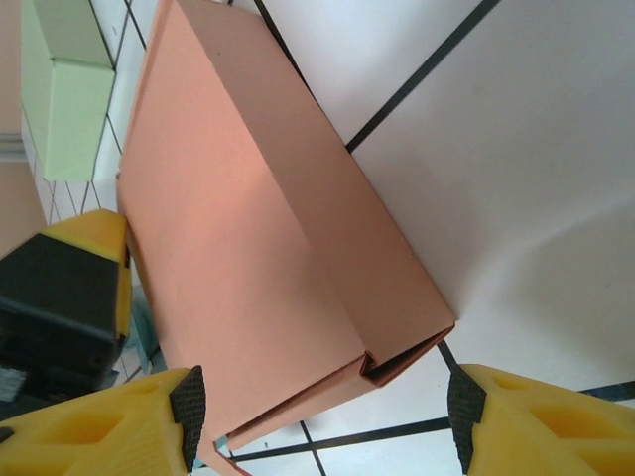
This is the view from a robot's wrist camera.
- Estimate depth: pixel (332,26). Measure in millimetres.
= 140
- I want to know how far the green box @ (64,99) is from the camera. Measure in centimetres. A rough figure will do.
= 30
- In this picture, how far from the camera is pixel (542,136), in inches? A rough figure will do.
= 4
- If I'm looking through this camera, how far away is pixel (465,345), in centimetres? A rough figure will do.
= 12
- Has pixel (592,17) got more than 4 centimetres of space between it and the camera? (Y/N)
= Y
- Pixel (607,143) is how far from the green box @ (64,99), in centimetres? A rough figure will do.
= 35
